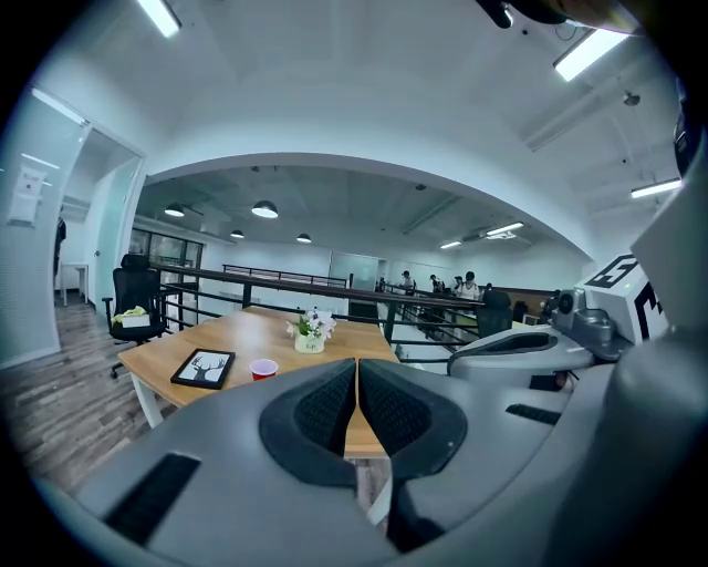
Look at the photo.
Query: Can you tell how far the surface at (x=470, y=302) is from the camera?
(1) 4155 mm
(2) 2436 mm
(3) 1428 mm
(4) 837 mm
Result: 3
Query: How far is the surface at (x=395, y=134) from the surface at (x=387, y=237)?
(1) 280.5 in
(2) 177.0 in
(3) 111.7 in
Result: 2
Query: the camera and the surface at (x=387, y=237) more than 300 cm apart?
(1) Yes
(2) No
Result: 1
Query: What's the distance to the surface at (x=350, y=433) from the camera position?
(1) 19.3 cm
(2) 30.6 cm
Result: 2
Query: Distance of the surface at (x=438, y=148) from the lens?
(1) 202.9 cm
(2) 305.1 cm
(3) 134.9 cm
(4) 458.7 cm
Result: 3
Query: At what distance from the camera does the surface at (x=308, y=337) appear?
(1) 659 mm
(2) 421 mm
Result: 1
